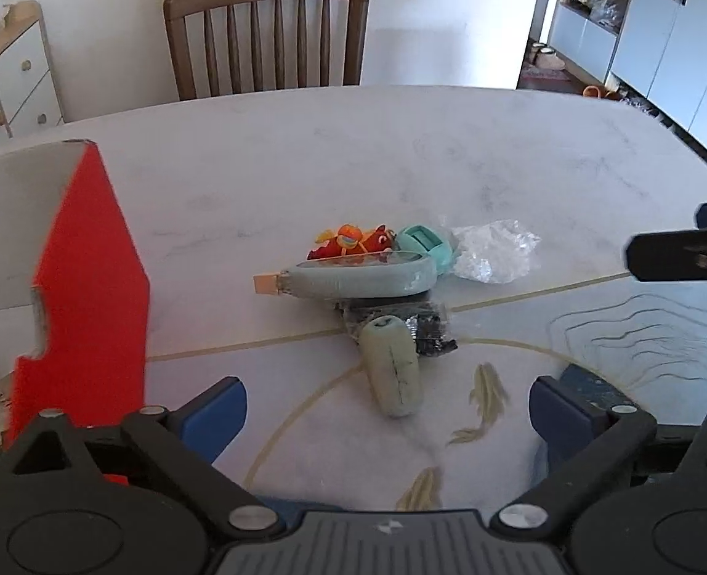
how far is it the surface at column 274, row 256 to the surface at column 33, row 234
Answer:
The distance separating the surface at column 274, row 256 and the surface at column 33, row 234 is roughly 0.156 metres.
Check if the surface at column 530, row 45 is closer to camera than the surface at column 443, row 435. Answer yes or no.
Answer:
No
Give me the range from the camera to the surface at column 274, row 256.
Answer:
The photo places the surface at column 274, row 256 at a depth of 0.297 metres.
If you measured straight from the surface at column 530, row 45 to the surface at column 150, row 0 with a ruler, what would you get?
Answer:
In the real scene, the surface at column 530, row 45 and the surface at column 150, row 0 are separated by 2.483 metres, point to point.
What is the distance between the camera and the surface at column 495, row 361?
Answer:
The estimated depth of the surface at column 495, row 361 from the camera is 0.250 metres.
The surface at column 150, row 0 — depth?
Answer:
Relative to the camera, the surface at column 150, row 0 sits at a depth of 0.835 metres.
The surface at column 331, row 199: more than 0.22 metres from the lens or not? Answer yes or no.
Answer:
Yes
